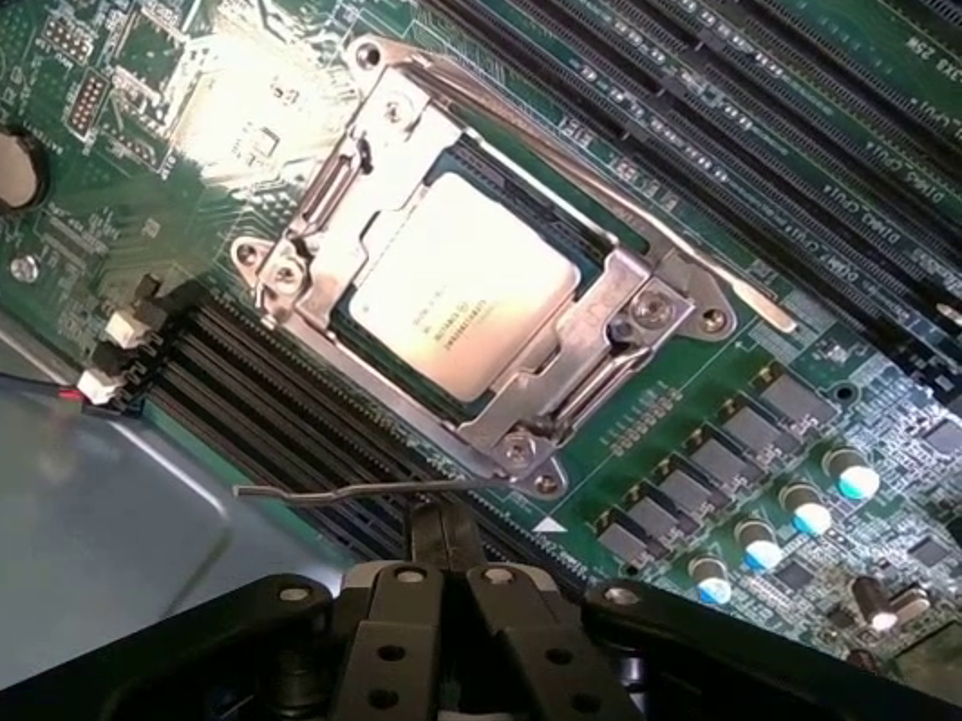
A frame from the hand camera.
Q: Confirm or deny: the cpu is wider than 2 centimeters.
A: Yes
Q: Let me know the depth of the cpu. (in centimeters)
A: 16 centimeters
